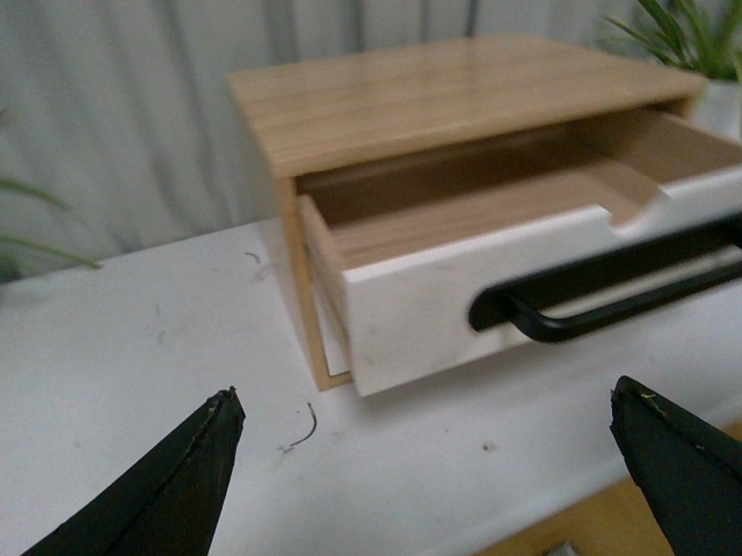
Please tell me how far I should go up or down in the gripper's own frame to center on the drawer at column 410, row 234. down: 7.3 cm
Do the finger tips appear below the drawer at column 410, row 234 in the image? yes
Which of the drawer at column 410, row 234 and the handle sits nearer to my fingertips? handle
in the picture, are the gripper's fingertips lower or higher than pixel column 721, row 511 higher
